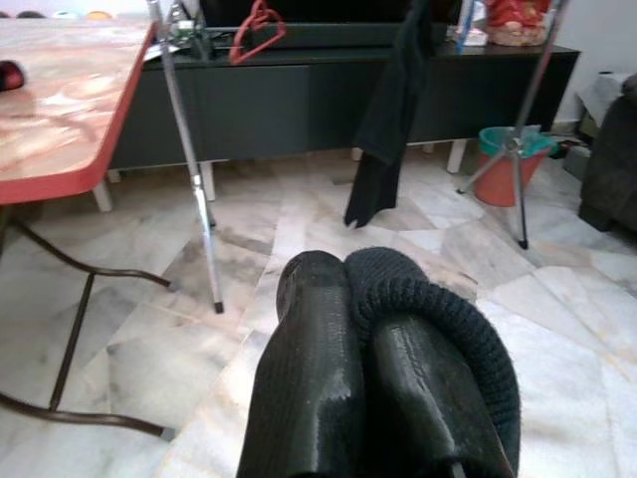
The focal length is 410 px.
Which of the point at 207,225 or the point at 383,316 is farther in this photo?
the point at 207,225

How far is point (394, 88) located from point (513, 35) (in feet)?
2.660

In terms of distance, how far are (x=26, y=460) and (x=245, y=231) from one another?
806 millimetres

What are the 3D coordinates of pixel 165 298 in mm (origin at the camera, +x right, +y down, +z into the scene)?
(-436, 165, 1114)

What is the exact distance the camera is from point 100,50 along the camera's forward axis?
0.628 metres

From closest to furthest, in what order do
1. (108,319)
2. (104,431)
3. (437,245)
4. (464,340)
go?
(464,340)
(104,431)
(108,319)
(437,245)

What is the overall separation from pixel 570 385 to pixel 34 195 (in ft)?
3.550

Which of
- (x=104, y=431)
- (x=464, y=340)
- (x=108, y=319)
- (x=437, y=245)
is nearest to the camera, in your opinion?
(x=464, y=340)

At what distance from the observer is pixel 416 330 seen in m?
0.064

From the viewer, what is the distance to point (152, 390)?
2.950ft

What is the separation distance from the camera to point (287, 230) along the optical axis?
4.521 feet

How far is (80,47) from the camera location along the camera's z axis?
2.108 feet

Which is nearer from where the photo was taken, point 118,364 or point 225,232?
point 118,364

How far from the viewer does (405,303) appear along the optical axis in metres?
0.067

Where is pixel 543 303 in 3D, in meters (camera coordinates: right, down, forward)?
(0.621, 0.180, 1.121)

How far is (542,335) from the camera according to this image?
40.82 inches

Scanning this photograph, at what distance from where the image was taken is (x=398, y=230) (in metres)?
1.372

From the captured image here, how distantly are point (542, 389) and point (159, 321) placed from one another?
953 millimetres

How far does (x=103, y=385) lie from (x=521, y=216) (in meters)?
1.266

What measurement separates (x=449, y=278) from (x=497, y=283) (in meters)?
0.139

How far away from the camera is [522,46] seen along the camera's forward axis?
1.493m

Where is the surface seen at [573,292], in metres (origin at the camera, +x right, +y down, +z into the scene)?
(0.729, 0.154, 1.159)

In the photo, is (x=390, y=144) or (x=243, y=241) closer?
(x=390, y=144)
